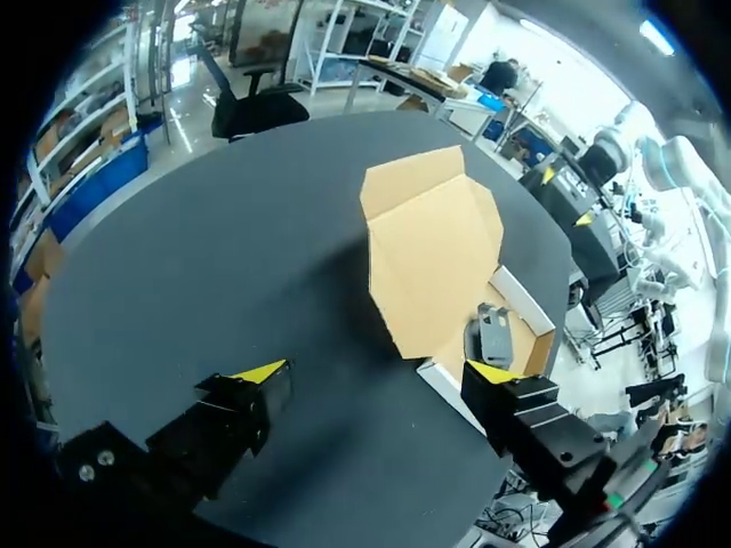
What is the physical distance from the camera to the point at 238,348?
207mm

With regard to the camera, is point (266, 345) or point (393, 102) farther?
point (393, 102)

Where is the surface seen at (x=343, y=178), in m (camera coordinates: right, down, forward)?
(-0.054, -0.171, 0.369)

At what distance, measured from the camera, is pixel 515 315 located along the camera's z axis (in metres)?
0.34

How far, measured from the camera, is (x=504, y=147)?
9.516 feet

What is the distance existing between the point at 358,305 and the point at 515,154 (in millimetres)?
3959

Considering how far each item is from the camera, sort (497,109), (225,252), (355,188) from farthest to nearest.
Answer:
(497,109) → (355,188) → (225,252)

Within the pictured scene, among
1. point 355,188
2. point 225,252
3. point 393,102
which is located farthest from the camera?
point 393,102

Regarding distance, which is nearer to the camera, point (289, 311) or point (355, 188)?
point (289, 311)

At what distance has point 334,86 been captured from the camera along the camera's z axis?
2397 mm

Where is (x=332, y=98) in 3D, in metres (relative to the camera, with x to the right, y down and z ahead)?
(-0.497, -2.123, 2.151)

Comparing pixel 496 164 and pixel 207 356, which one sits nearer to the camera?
pixel 207 356

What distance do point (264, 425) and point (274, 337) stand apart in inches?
6.44

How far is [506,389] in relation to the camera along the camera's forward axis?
0.07m

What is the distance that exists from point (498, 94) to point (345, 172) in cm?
433.6

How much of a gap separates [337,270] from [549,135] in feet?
14.12

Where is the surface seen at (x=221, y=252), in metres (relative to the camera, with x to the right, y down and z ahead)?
(-0.188, -0.036, 0.248)

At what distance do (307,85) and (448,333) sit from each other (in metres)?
3.19

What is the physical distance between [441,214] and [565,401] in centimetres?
190.2

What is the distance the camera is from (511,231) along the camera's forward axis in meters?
0.45

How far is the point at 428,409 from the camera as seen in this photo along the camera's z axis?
0.23 meters

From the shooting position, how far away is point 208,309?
21.4cm

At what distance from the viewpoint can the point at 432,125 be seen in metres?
0.62
